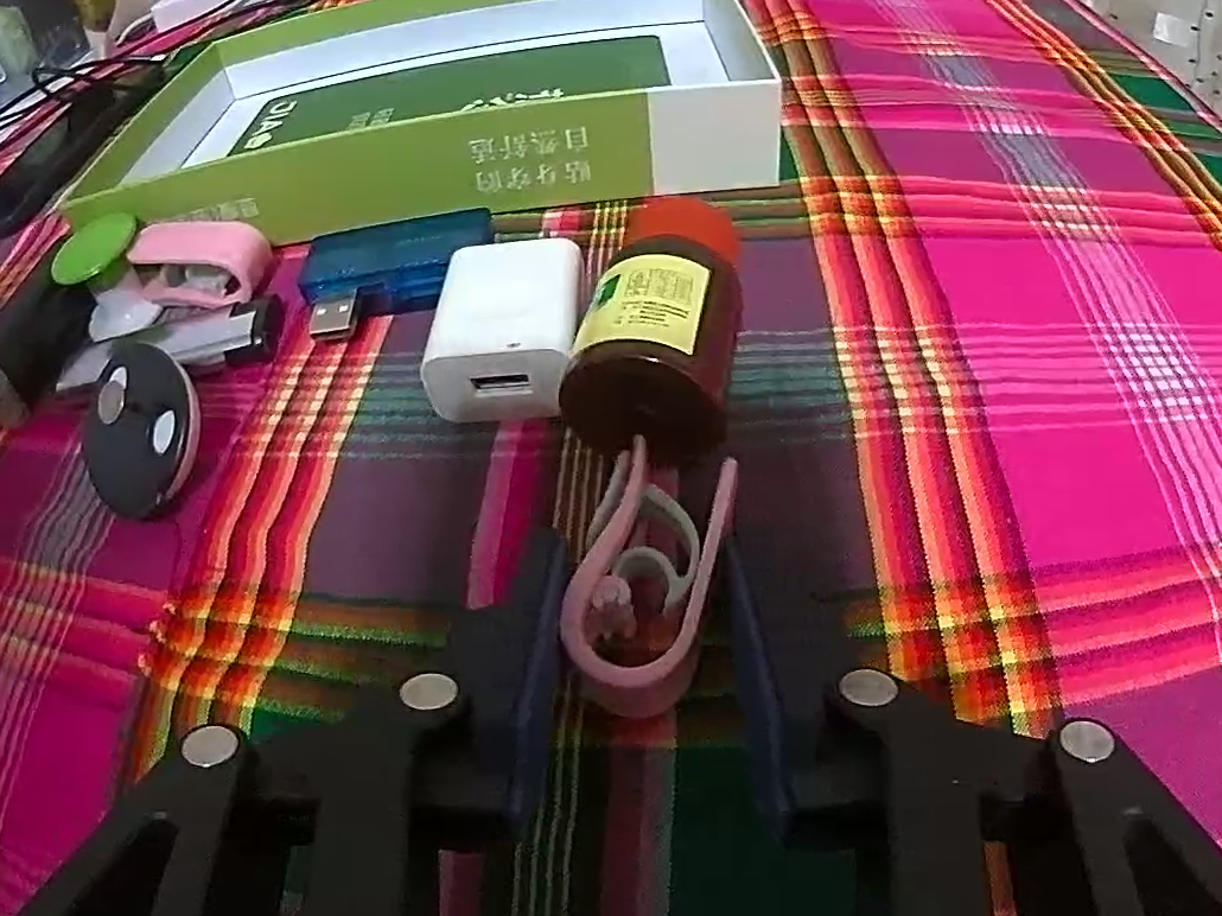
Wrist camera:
To move the shallow green-and-white box located at column 362, row 77 toward the frame edge it is already nearest, should the wrist yaw right or left?
Options: right | left
right

For someone standing behind the camera and looking the same way, is the shallow green-and-white box located at column 362, row 77 to their left or right?
Options: left | right
left

